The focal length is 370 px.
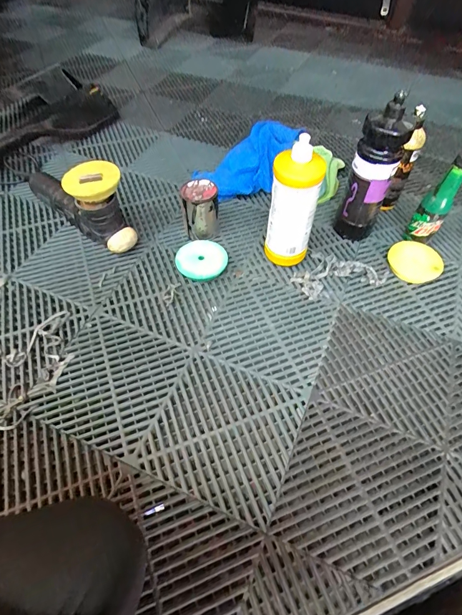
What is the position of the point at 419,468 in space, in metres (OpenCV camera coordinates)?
(0.260, 0.223, 0.507)

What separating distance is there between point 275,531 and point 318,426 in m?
0.150

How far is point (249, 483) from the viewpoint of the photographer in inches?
19.54

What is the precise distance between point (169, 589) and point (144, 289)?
468 millimetres

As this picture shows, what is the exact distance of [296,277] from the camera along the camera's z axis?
2.334 ft

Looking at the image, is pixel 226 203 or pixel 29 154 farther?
pixel 29 154

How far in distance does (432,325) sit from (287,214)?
325 millimetres

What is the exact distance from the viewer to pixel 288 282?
0.711m

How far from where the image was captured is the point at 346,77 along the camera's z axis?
1.367 metres

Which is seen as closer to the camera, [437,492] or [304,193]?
[437,492]

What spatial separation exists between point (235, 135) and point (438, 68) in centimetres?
97.4

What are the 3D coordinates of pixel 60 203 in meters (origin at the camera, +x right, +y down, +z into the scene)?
(-0.364, -0.222, 0.783)

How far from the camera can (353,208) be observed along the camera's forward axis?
0.729 metres

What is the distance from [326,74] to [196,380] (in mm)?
1316

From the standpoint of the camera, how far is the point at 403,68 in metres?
1.456

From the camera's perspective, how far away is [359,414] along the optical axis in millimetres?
550

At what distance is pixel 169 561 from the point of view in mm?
438

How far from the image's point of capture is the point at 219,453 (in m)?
0.518

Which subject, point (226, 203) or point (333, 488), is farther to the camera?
point (226, 203)

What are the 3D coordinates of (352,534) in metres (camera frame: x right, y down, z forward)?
(0.152, 0.284, 0.459)

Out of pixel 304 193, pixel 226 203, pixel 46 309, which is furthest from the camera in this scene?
pixel 226 203

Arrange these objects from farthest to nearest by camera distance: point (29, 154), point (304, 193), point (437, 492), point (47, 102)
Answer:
1. point (47, 102)
2. point (29, 154)
3. point (304, 193)
4. point (437, 492)

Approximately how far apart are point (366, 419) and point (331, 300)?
228 mm
